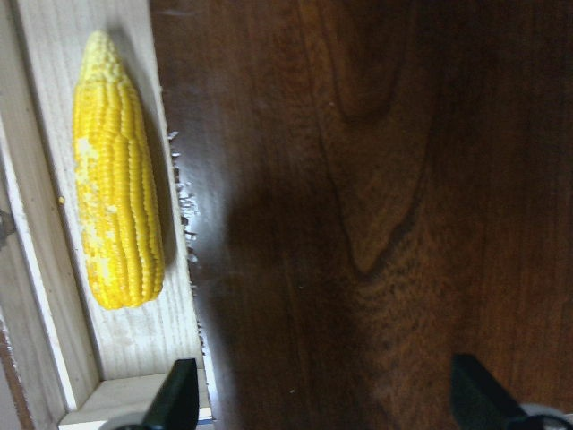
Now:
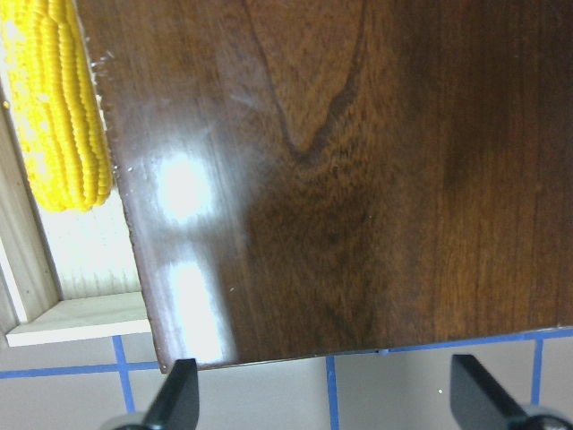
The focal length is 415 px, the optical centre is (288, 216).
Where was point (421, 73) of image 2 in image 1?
[470, 207]
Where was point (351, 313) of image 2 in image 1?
[401, 408]
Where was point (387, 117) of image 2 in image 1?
[440, 243]
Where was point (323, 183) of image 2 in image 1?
[381, 297]
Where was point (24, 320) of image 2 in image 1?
[74, 407]
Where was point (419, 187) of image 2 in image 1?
[465, 301]
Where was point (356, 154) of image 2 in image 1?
[411, 273]
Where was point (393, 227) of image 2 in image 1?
[441, 334]
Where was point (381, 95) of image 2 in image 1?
[436, 224]
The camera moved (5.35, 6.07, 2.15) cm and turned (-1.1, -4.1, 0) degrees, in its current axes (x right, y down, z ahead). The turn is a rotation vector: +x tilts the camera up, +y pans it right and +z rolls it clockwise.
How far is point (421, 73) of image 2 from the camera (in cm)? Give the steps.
Same point in image 1: (470, 207)
Lens distortion: small
Corrected for the turn = (470, 207) rotated by (1.1, 4.1, 0) degrees = (507, 199)
Disparity in y = 199 - 73 = 126 px
Pixels from centre = 199 - 216 = -17 px
Depth = (focal length * move down - pixels from centre * move ahead) / disparity = (415 * 6.07 - (-17) * 2.15) / 126 = (2519.05 - (-36.55)) / 126 = 2555.6 / 126 = 20.3 cm
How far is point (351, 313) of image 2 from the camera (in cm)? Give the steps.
Same point in image 1: (401, 408)
Lens distortion: small
Corrected for the turn = (401, 408) rotated by (1.1, 4.1, 0) degrees = (432, 403)
Disparity in y = 403 - 313 = 90 px
Pixels from centre = 403 - 216 = 187 px
Depth = (focal length * move down - pixels from centre * move ahead) / disparity = (415 * 6.07 - 187 * 2.15) / 90 = (2519.05 - 402.05) / 90 = 2117 / 90 = 23.5 cm
